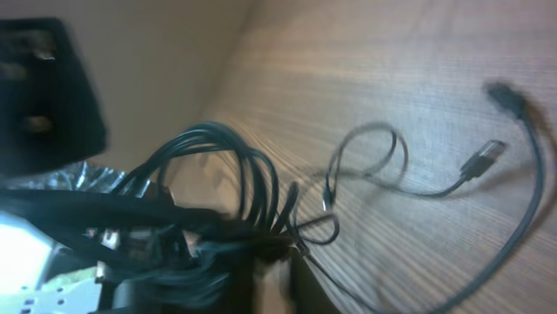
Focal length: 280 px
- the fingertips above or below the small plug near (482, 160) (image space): below
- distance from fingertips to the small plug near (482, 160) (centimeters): 20
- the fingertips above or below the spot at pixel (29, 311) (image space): above
